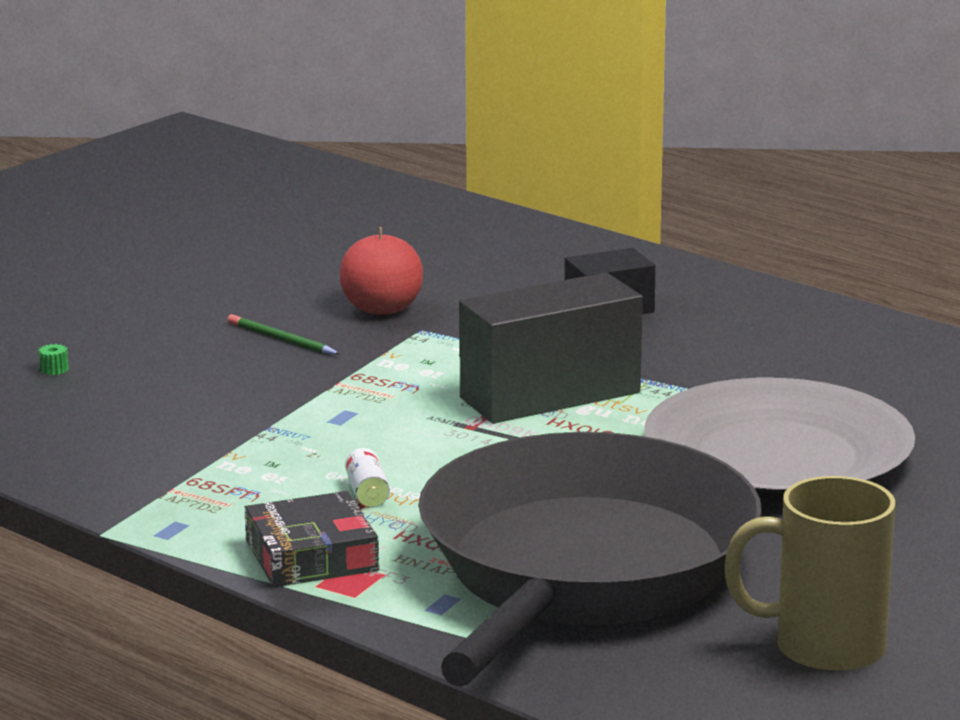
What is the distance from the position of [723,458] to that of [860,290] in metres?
2.570

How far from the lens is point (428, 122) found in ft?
17.371

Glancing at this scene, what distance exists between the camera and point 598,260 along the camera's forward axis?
91.95 inches

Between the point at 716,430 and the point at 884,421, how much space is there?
0.425ft

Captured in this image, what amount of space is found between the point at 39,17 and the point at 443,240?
9.608 feet

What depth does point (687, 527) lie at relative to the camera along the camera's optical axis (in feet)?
6.394

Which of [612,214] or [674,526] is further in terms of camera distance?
[612,214]

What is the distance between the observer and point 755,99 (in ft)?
17.169

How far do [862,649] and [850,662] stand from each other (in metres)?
0.012

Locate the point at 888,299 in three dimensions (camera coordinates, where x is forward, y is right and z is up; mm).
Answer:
(4539, 686, 102)

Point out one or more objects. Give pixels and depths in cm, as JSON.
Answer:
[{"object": "pen", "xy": [281, 335], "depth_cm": 228.2}, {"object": "mug", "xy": [826, 571], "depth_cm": 173.9}]

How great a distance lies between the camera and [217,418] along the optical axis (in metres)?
2.139

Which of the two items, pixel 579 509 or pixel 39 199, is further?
pixel 39 199

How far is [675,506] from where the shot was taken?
197.1cm

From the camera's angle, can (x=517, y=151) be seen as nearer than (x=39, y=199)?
No

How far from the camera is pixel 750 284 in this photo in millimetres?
2402

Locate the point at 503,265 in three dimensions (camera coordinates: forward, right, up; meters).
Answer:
(2.448, 0.021, 0.086)

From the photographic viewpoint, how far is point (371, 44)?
5.240 meters
